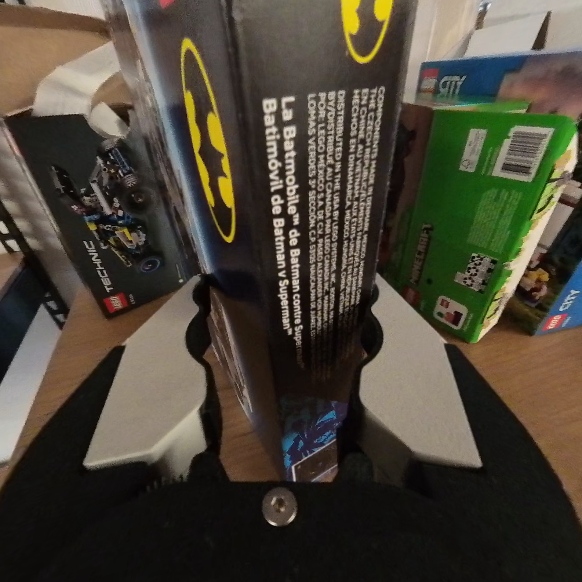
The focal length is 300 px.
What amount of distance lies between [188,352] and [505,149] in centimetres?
24.5

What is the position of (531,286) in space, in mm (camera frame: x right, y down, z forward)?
(229, -3, 282)

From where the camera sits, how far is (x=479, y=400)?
0.235 feet

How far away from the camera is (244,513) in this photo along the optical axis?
0.048 m

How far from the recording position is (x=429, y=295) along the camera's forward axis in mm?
306

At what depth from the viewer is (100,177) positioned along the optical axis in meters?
0.270

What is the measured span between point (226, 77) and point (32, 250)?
0.591 m

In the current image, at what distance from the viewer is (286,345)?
0.098 metres

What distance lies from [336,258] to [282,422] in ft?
0.242

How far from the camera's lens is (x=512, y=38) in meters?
0.444

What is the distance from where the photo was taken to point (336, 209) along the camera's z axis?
8.2 cm

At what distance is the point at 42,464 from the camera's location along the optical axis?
0.059 m

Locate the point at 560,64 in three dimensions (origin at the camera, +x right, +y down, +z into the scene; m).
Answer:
(0.205, -0.171, 0.232)

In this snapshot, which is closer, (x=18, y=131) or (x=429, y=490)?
(x=429, y=490)

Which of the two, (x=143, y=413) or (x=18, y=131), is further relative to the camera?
(x=18, y=131)

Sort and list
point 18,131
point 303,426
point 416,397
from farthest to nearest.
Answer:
point 18,131
point 303,426
point 416,397

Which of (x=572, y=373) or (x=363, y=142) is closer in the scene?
(x=363, y=142)

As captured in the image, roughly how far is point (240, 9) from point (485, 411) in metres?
0.095

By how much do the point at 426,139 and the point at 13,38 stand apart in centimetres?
36.2

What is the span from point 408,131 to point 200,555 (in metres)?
0.318

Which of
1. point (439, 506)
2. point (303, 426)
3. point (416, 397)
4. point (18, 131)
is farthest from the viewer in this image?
point (18, 131)

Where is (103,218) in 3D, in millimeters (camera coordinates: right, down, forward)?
(-179, -68, 284)

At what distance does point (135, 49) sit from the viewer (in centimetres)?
11.4
